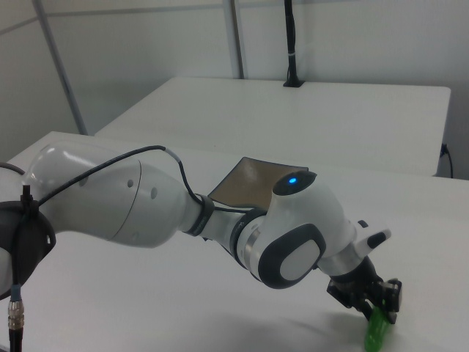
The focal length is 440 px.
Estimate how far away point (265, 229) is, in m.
0.659
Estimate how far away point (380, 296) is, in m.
0.786
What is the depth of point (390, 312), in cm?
79.3
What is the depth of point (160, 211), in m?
0.533
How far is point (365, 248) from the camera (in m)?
0.710
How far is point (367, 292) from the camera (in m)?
0.765
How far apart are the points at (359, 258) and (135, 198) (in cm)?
38.3
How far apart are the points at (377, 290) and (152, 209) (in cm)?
44.0
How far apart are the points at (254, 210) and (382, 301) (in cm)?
28.2
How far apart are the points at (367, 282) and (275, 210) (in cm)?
22.1
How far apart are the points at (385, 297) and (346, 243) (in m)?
0.179
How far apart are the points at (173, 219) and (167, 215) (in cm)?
1.3
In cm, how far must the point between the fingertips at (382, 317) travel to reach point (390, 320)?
2.9
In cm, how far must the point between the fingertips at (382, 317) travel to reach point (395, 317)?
3.6
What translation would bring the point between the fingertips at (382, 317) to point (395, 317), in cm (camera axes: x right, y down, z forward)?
1.3, -1.1, -3.1
